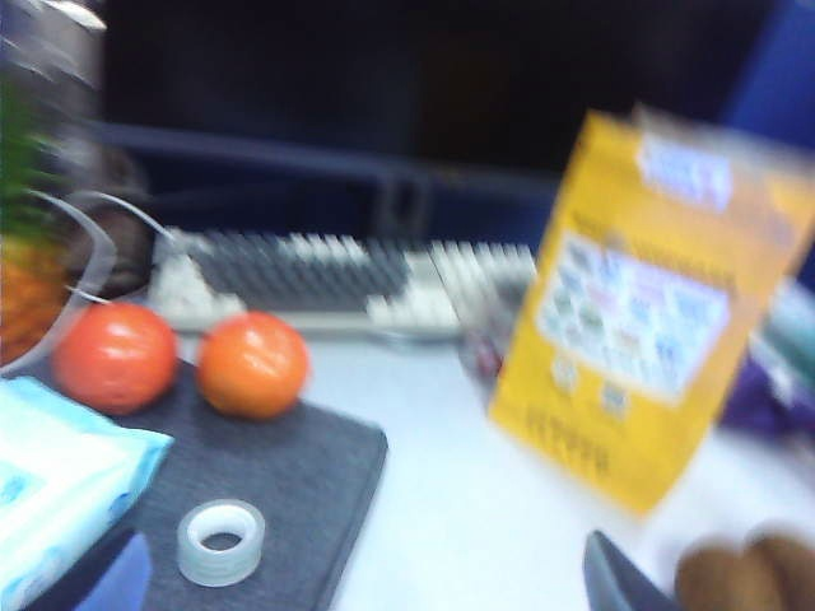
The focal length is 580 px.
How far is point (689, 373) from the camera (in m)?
0.393
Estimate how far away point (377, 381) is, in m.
0.543
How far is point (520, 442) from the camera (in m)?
0.507
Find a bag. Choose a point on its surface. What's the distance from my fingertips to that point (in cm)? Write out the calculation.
Where the fingertips would meet: pixel (361, 538), depth ~ 9.5 cm
Bag: pixel (643, 320), depth ~ 39.6 cm
Ahead = object depth - fingertip depth = 39.6 - 9.5 = 30.1 cm
Right of the fingertips ~ 16.3 cm
Down from the fingertips ~ -2.9 cm
Straight-line distance = sqrt(ahead**2 + right**2 + down**2) = sqrt(30.1**2 + 16.3**2 + (-2.9)**2) = 34.4 cm
